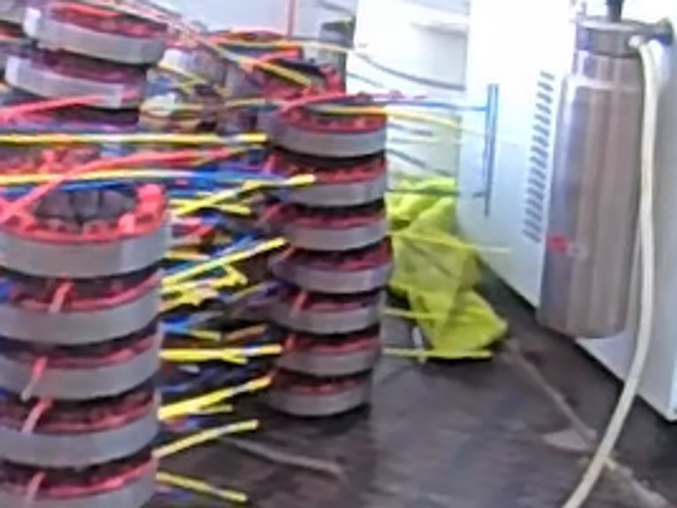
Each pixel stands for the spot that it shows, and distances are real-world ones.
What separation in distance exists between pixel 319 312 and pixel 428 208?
29.0cm

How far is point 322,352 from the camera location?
1.024m

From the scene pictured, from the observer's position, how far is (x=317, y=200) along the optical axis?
0.978 meters

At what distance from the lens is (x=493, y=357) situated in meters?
1.119

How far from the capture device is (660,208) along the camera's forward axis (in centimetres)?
92.7

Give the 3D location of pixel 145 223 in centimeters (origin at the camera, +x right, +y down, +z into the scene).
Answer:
(-8.7, -1.5, 67.6)

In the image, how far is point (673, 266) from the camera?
0.932m

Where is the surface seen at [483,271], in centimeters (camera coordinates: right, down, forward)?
(12.2, 1.5, 120.2)

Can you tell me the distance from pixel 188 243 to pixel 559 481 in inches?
11.57

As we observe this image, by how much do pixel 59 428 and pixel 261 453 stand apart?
1.076 ft

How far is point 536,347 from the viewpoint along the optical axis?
1.135m

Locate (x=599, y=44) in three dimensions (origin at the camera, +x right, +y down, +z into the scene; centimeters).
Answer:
(16.7, -13.4, 90.3)

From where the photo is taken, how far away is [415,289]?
3.774 feet

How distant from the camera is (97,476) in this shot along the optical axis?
0.709 m

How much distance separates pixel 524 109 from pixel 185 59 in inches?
10.61

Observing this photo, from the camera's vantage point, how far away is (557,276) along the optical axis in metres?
0.961
